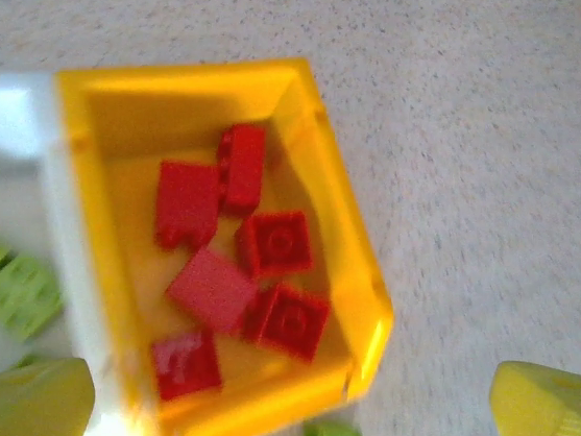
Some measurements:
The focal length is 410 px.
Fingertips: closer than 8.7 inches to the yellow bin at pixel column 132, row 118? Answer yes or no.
Yes.
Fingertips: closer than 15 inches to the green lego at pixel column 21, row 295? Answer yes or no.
Yes.
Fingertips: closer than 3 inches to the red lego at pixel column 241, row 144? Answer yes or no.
No.
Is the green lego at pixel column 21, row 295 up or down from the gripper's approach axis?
Down.
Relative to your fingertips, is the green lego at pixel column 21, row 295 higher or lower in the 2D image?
Higher.
